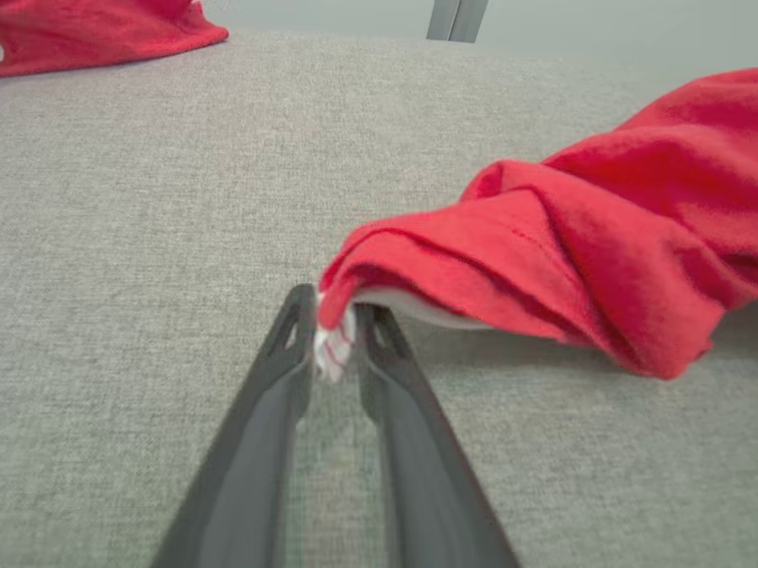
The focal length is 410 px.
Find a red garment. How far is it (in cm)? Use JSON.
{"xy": [601, 246], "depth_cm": 10.2}
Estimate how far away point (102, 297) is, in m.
0.134
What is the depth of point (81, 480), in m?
0.101
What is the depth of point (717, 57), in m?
0.616
